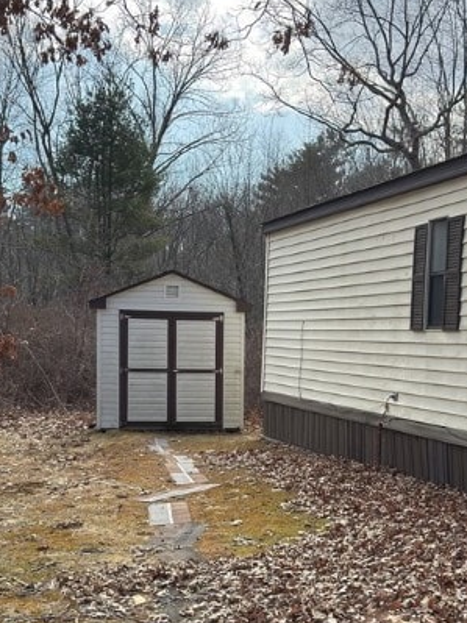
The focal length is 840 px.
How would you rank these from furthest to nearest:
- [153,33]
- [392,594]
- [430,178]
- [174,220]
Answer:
[174,220]
[430,178]
[392,594]
[153,33]

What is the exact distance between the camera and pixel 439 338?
9.33 meters

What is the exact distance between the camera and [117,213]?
80.2 feet

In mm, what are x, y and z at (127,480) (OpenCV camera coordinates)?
(-1347, 2147, 10624)

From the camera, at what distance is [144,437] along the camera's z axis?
14385 mm

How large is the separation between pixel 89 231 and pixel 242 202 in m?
7.46

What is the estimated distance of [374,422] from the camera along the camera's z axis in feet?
35.0

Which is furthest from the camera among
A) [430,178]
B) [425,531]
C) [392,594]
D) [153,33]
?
[430,178]

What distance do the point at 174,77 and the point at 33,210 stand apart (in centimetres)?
2125

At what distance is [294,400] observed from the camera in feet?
43.7

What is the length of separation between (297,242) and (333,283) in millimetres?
1562

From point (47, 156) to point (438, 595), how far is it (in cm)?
2388

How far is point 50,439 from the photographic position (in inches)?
585

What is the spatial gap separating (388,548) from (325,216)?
21.9 feet

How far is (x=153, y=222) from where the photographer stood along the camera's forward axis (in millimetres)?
24869

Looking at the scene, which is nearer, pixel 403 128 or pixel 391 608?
pixel 391 608

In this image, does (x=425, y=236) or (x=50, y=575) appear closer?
(x=50, y=575)

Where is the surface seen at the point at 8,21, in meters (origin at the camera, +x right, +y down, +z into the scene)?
(-1.30, -1.68, 5.18)

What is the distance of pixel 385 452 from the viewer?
1050 centimetres

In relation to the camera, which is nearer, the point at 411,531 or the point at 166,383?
the point at 411,531

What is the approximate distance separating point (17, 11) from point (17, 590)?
3.78 meters

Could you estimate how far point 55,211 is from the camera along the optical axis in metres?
5.40

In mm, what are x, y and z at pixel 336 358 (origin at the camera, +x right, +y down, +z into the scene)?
(1484, 675, 11980)
